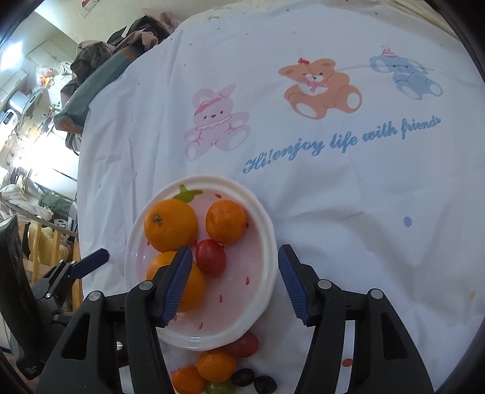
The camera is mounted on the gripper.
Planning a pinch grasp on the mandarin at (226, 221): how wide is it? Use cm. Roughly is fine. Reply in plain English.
Width-wise, the mandarin at (226, 221) comes in at 4 centimeters.

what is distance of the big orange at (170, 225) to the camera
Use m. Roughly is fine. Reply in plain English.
Along the camera's viewing axis, the big orange at (170, 225) is 0.18 meters out.

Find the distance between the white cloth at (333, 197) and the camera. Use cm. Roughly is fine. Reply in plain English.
The camera is separated from the white cloth at (333, 197) by 15 centimeters.

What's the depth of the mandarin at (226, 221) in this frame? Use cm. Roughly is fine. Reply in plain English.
The mandarin at (226, 221) has a depth from the camera of 17 centimeters.

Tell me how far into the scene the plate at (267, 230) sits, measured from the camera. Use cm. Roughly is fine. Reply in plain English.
The camera is separated from the plate at (267, 230) by 16 centimeters.

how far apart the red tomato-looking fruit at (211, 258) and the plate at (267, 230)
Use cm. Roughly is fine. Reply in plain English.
The real-world distance between the red tomato-looking fruit at (211, 258) and the plate at (267, 230) is approximately 6 centimeters.

